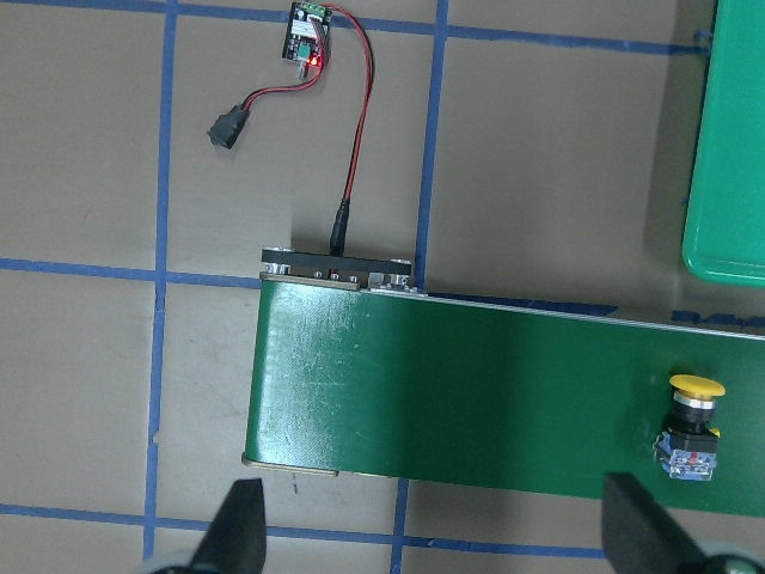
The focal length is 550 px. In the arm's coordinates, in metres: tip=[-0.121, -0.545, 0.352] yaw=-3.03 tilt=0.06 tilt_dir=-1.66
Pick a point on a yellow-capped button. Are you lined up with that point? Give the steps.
Yellow-capped button: at (697, 388)
Spot straight below the gripper: (400, 342)
Gap right in the picture ≈ 0.231 m
Gap up in the picture ≈ -0.039 m
Picture right, in the arm's axes = (cos(yaw), sin(yaw)) = (cos(-3.03), sin(-3.03)) = (-0.994, -0.111)
Picture up, in the arm's axes = (-sin(yaw), cos(yaw)) = (0.111, -0.994)
Move = gap right · picture right + gap up · picture up = 0.231 · (-0.994, -0.111) + (-0.039) · (0.111, -0.994) = (-0.234, 0.013) m
Target = tip + move = (-0.121, -0.545) + (-0.234, 0.013) = (-0.355, -0.532) m
Distance to move = √((-0.234)² + 0.013²) = 0.234 m
Lined up (within 0.02 m)? 0.234 ≥ 0.02, so no
